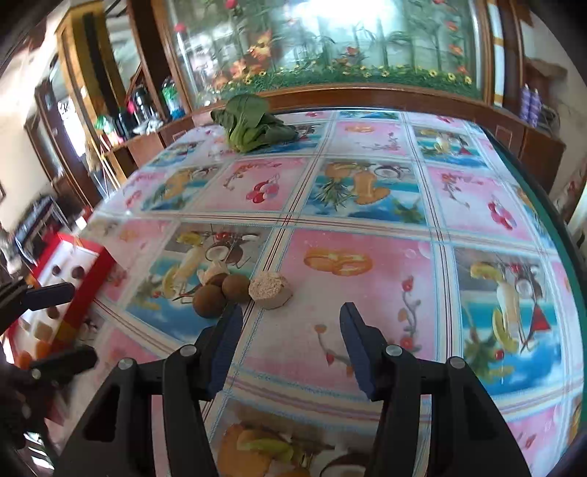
**Given the surface at x=139, y=296 and the leafy green vegetable at x=253, y=127, return the one farther from the camera.**
It would be the leafy green vegetable at x=253, y=127.

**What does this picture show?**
A black robot gripper is held over a table with a colorful fruit-patterned cover, where a leafy green vegetable and a cluster of small round objects are sitting.

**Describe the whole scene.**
A table with a glossy cover printed with fruit in pink and blue squares fills most of the view, with a small cluster of brown and pale round items near the middle and a leafy green vegetable toward the far end. A red and white container holding small round items is at the left edge, and black gripper fingers reach in from the bottom. Behind the table is a wooden-framed panel with a picture of plants and flowers.

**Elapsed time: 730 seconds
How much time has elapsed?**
The elapsed time is 730 seconds.

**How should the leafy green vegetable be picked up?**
Gently, by its thick stem end.

